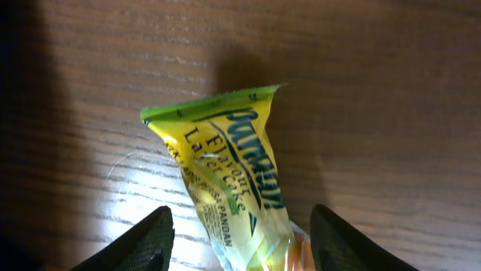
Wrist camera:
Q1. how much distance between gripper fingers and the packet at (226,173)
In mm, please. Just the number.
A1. 23

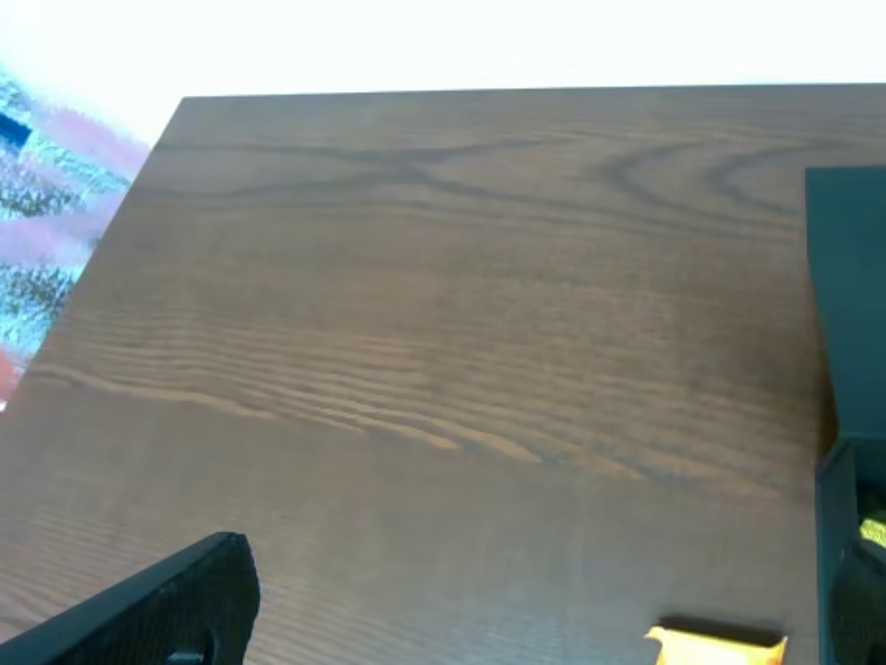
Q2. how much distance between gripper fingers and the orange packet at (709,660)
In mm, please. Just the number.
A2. 295

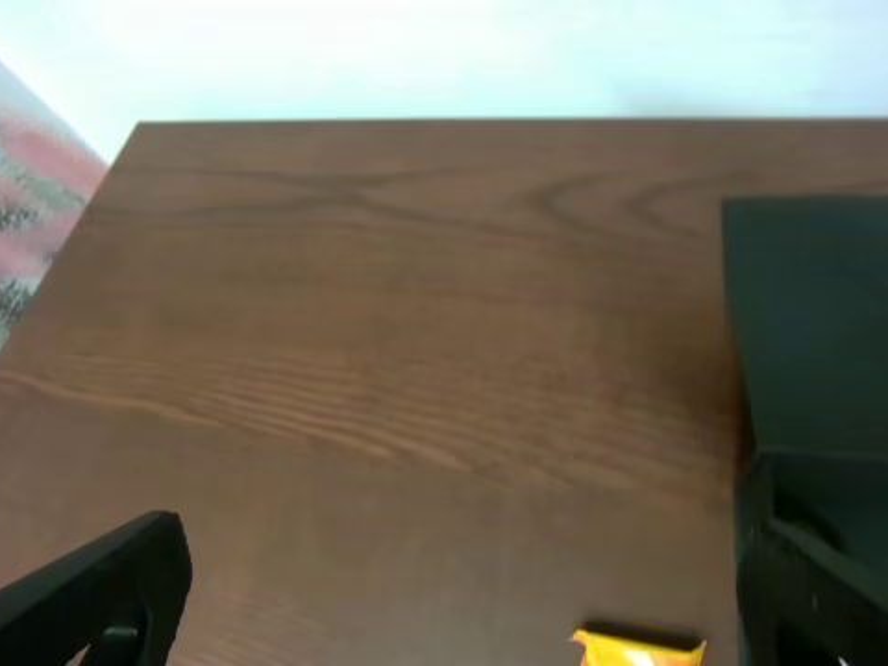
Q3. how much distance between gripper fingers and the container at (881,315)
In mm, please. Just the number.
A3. 419

